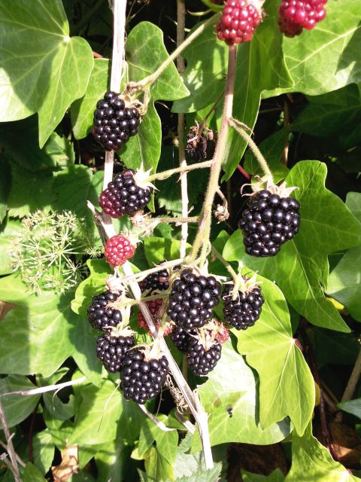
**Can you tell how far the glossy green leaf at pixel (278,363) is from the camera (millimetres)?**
242 mm

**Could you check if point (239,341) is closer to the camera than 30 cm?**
Yes

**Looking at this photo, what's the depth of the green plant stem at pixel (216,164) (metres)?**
0.203 m

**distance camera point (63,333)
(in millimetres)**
269 mm

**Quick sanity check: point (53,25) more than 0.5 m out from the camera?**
No

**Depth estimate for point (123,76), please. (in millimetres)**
224 mm

